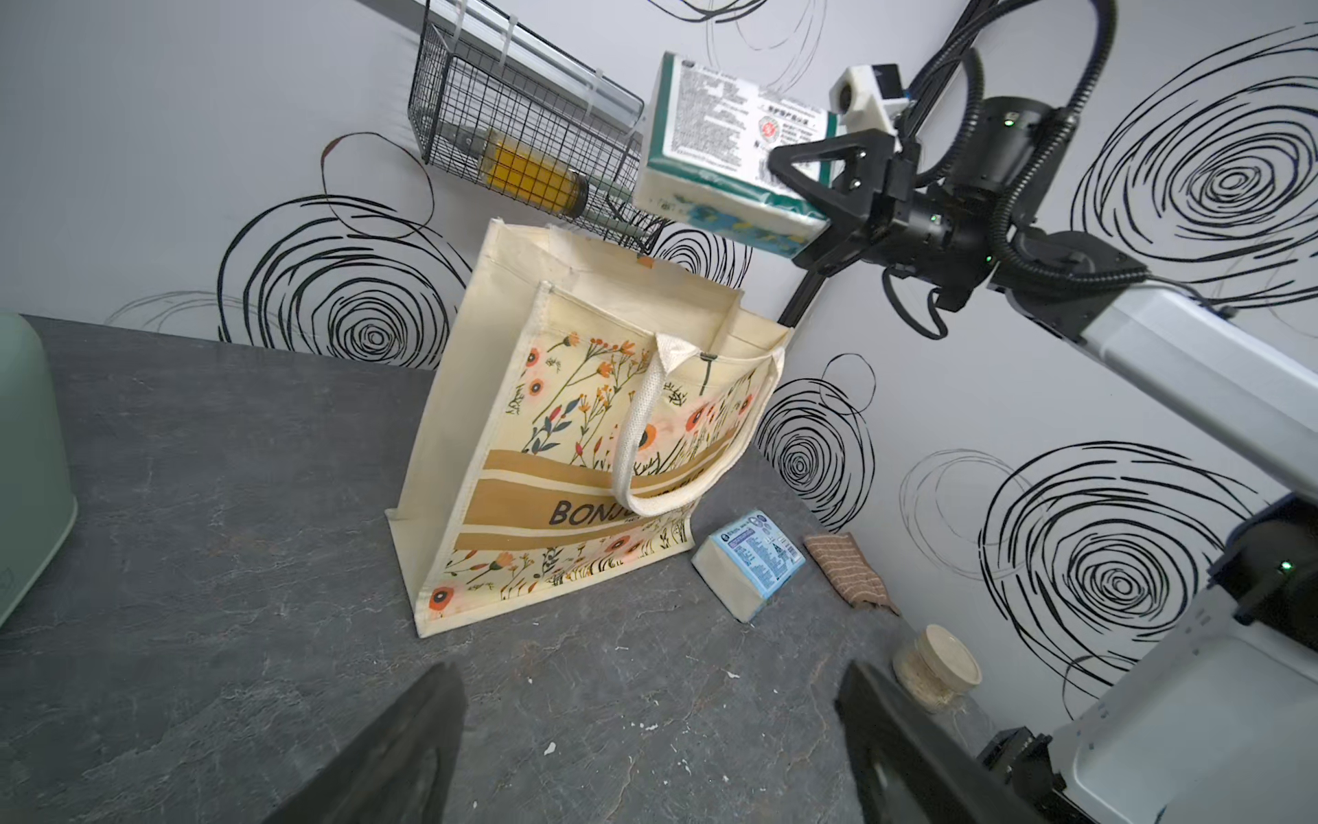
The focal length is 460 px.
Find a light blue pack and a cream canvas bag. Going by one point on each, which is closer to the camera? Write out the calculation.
Light blue pack: at (749, 564), depth ≈ 57.6 cm
Cream canvas bag: at (570, 457), depth ≈ 36.0 cm
Comparison: 36.0 < 57.6
Closer to the camera: cream canvas bag
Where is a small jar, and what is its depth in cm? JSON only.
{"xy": [934, 667], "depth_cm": 59.0}
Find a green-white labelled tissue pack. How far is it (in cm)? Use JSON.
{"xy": [719, 143], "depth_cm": 32.2}
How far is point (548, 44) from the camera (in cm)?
52.5
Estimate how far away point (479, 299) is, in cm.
35.3
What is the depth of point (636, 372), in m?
0.335
